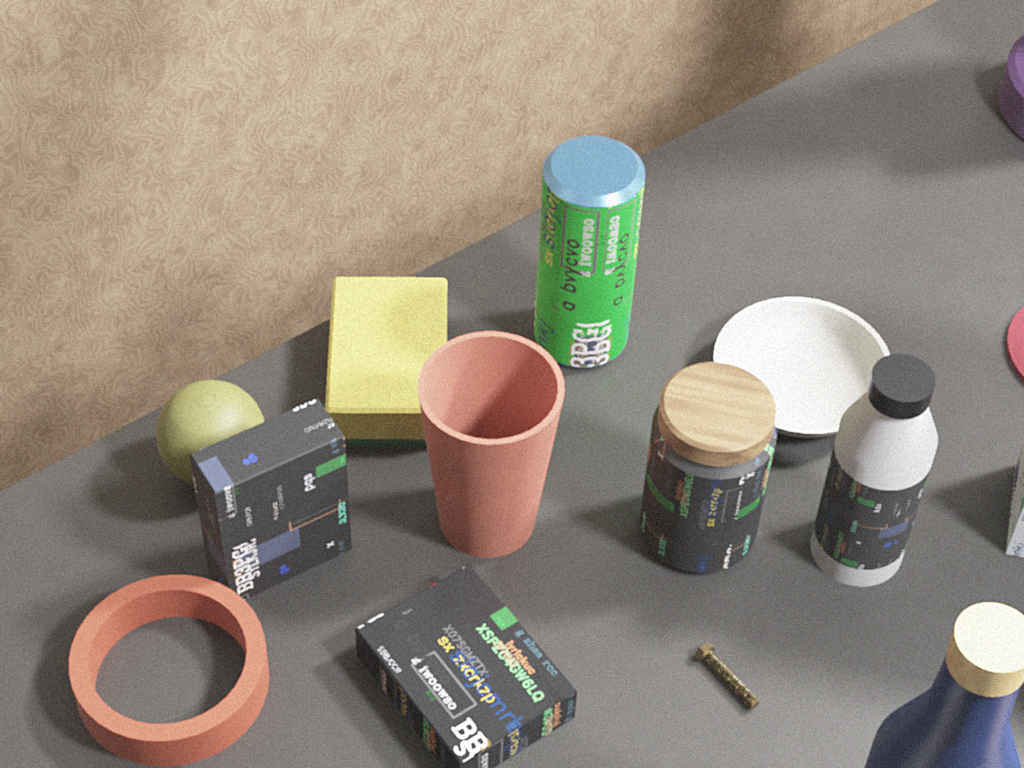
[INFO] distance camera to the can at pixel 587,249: 102.2cm
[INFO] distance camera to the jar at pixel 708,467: 94.4cm
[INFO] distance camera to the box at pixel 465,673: 94.0cm
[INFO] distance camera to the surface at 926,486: 105.2cm
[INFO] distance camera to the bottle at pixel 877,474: 93.9cm
